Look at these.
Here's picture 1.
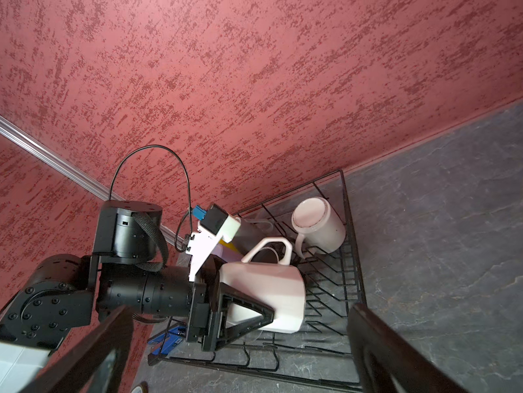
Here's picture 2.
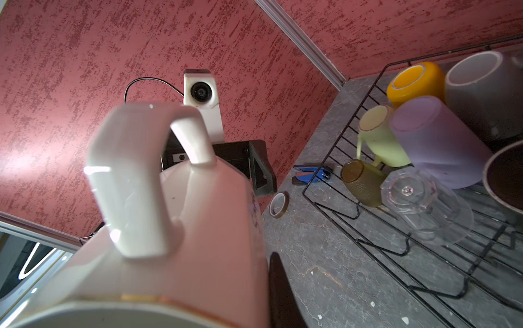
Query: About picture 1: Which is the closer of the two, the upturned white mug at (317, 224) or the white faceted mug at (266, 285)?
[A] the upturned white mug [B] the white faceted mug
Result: B
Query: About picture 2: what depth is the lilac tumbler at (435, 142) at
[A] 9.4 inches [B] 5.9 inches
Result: A
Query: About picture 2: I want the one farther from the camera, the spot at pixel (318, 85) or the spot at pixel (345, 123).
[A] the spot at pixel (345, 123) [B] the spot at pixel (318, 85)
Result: B
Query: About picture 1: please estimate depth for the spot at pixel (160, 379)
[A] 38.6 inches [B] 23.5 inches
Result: B
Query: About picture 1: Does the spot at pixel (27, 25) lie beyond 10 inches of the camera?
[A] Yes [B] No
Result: A
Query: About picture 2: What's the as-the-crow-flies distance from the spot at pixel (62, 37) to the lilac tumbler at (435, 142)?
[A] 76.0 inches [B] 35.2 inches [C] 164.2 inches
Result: B
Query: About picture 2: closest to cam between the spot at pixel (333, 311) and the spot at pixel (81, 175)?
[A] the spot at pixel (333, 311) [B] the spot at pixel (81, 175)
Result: A
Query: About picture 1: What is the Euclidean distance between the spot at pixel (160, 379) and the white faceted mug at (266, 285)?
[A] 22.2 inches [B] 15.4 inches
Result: A
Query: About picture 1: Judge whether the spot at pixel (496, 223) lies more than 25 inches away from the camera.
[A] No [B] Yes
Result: A
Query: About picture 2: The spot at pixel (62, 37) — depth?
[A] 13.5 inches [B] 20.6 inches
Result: B
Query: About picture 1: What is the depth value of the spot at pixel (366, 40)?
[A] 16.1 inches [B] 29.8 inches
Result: A
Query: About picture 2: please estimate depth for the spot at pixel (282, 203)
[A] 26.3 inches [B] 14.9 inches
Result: A
